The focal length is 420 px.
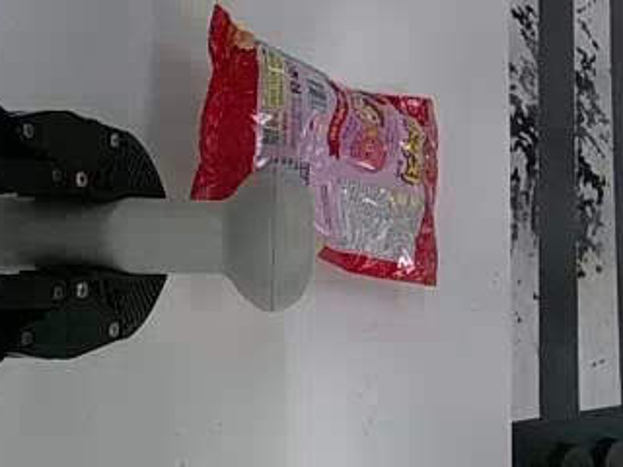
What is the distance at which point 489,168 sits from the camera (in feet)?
1.653

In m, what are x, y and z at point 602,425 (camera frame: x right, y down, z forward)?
(1.411, 0.932, 2.083)

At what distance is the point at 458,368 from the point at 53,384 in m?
0.370

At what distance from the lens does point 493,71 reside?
1.725ft

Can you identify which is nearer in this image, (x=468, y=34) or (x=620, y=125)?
(x=468, y=34)

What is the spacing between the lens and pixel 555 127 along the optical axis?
206.6 cm

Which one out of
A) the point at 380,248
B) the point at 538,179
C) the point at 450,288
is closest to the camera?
the point at 380,248

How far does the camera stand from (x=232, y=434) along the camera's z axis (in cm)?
31.0

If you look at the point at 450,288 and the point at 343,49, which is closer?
the point at 343,49

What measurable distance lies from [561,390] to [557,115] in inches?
50.79

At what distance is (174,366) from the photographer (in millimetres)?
292

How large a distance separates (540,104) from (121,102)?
2.159 metres

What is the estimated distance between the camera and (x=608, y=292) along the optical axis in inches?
87.02

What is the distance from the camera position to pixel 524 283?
1.823 m

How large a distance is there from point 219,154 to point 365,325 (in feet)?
0.671

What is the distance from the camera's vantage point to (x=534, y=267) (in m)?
1.868

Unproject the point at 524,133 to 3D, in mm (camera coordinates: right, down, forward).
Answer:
(955, -451, 1916)

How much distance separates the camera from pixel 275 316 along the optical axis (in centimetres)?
33.7

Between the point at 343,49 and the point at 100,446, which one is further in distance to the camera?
the point at 343,49

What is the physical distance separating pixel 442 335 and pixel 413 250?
0.119m

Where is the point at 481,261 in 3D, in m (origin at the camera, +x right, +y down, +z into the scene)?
(0.191, 0.032, 0.482)

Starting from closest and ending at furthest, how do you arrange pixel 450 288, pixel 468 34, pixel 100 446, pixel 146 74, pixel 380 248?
pixel 100 446 → pixel 146 74 → pixel 380 248 → pixel 450 288 → pixel 468 34

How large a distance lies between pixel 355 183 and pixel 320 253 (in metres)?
0.061
